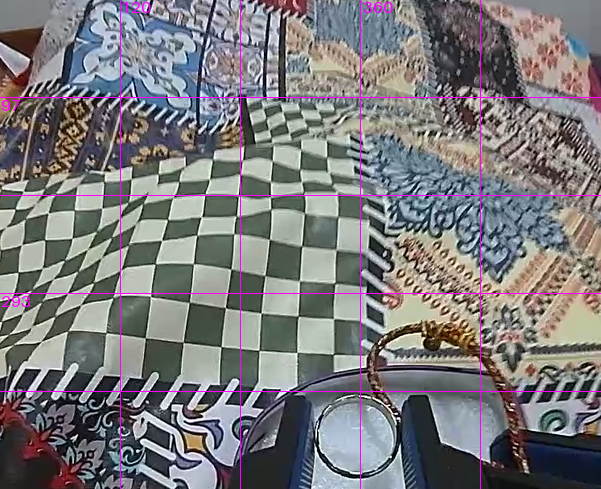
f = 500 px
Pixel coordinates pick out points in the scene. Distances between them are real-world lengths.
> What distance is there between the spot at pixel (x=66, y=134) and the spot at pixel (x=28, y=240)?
~16.4 cm
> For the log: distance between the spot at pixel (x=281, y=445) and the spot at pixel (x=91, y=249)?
About 15.1 cm.
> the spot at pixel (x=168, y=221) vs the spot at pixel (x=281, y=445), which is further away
The spot at pixel (x=168, y=221) is further.
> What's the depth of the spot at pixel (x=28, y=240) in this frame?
Roughly 22.5 cm.
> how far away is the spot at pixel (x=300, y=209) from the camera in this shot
Approximately 21.3 cm.
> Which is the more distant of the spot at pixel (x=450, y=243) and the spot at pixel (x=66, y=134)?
The spot at pixel (x=66, y=134), by depth.
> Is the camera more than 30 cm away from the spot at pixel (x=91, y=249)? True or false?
false
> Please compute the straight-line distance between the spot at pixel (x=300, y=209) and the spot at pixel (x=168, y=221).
Somewhere around 5.7 cm.
